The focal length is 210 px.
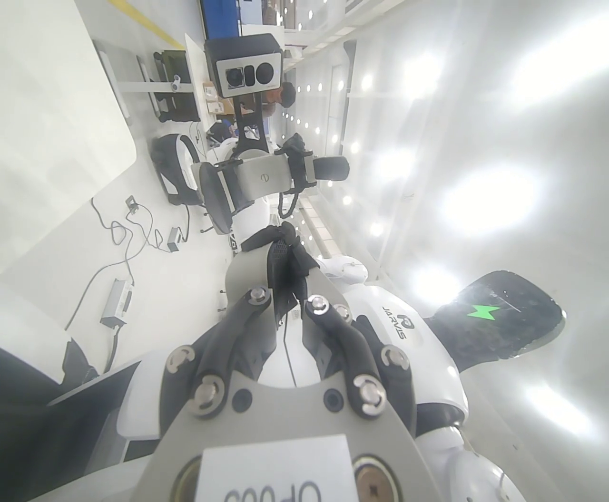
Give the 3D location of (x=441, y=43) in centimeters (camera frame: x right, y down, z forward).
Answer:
(247.6, -342.2, 352.6)

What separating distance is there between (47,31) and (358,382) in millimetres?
614

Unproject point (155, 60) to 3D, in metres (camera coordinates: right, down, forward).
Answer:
(-1.565, -2.162, 2.419)

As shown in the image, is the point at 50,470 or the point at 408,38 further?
the point at 408,38

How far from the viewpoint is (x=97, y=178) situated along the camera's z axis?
0.402 meters

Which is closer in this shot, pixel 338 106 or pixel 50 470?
pixel 50 470

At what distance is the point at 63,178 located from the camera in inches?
12.95

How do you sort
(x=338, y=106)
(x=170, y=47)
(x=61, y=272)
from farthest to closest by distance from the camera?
1. (x=338, y=106)
2. (x=170, y=47)
3. (x=61, y=272)

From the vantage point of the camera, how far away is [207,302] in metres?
3.302

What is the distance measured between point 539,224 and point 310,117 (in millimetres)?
6426

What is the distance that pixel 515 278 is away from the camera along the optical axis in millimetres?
468

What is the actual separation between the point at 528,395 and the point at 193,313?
17.333ft

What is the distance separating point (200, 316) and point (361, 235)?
466.8 centimetres

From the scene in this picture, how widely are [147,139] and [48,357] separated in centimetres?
213.9

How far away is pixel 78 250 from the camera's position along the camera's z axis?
3.690 ft

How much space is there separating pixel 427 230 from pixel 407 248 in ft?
2.023

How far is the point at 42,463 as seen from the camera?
0.455m

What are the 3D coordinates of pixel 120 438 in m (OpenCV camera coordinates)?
(-0.427, 0.466, 0.523)

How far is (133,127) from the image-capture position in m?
1.825

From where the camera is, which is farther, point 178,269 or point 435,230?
point 435,230

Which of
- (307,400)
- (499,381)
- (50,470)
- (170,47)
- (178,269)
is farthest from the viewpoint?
(499,381)

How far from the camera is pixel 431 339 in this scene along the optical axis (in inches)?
16.40

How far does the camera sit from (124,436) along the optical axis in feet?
1.092
